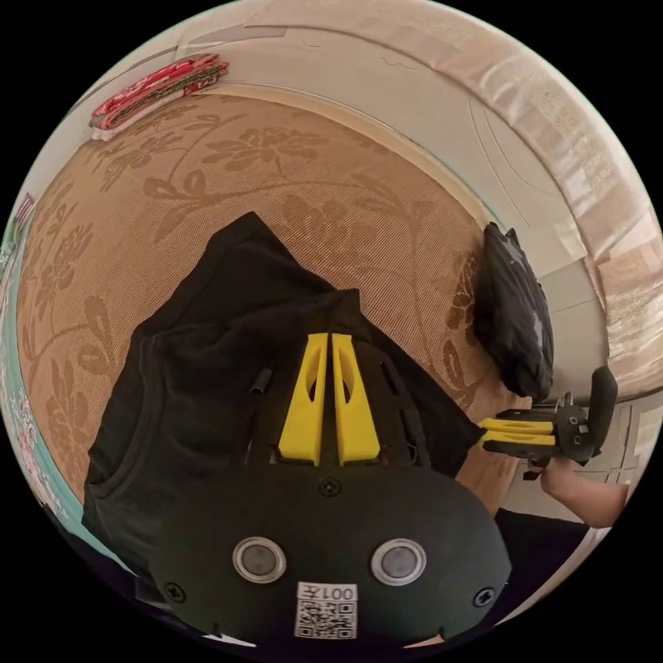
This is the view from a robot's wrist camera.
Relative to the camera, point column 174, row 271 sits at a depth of 17.2 cm.
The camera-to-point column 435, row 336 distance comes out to 29.1 cm.
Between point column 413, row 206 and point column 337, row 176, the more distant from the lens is point column 413, row 206.
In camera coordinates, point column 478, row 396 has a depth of 32.3 cm.
